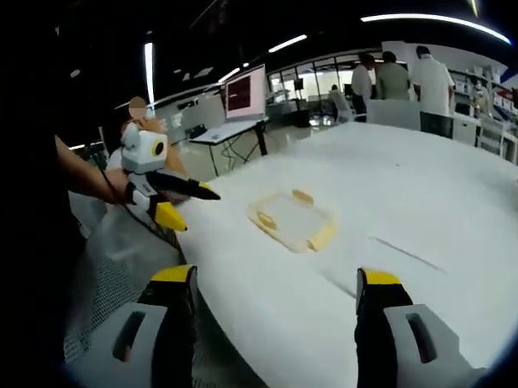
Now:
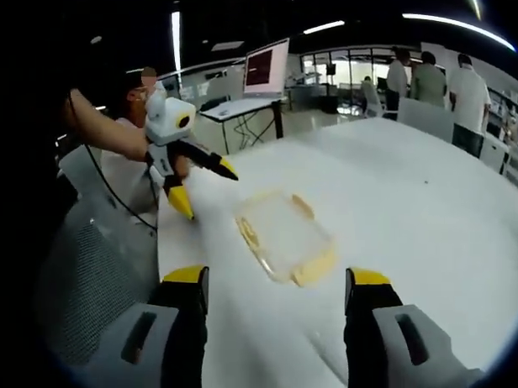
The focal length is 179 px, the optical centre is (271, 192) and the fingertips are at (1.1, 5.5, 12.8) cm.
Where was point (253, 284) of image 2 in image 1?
[279, 257]
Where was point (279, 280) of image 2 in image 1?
[298, 251]
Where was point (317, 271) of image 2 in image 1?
[326, 238]
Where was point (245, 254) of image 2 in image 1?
[265, 239]
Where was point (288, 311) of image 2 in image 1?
[312, 268]
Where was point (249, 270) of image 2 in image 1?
[271, 249]
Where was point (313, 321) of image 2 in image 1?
[333, 270]
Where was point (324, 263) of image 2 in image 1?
[329, 231]
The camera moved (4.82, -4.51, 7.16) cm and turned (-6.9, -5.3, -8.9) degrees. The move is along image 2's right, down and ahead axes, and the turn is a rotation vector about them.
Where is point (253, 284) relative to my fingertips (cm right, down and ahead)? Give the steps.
Match in image 1: (279, 257)
Lens distortion: too large to triangulate
Depth ≈ 21.0 cm
Right of the camera ≈ -2.3 cm
Down from the camera ≈ 12.0 cm
From the fingertips = (right, down, depth) − fingertips = (-2.3, 12.0, 21.0) − (1.1, 5.5, 12.8) = (-3.4, 6.5, 8.2) cm
Between the fingers? no
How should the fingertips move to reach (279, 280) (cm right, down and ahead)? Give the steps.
Match in image 1: (298, 251)
Lens distortion: too large to triangulate
Depth ≈ 21.0 cm
Right of the camera ≈ 1.1 cm
Down from the camera ≈ 11.5 cm
From the fingertips = (right, down, depth) − fingertips = (1.1, 11.5, 21.0) − (1.1, 5.5, 12.8) = (0.0, 6.0, 8.2) cm
Between the fingers? no
